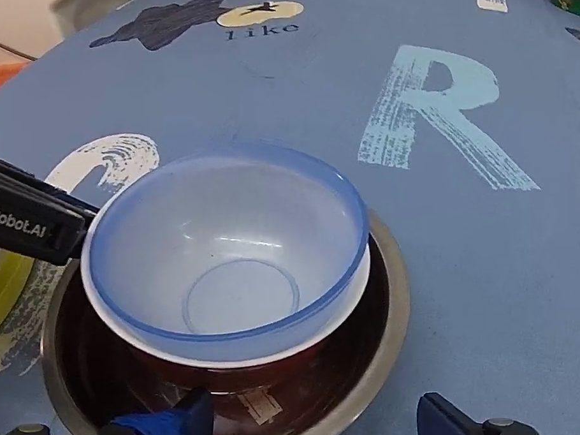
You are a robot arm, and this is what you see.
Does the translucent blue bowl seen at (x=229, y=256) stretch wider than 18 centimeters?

Nope

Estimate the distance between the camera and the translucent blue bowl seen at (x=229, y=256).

18.3 centimeters

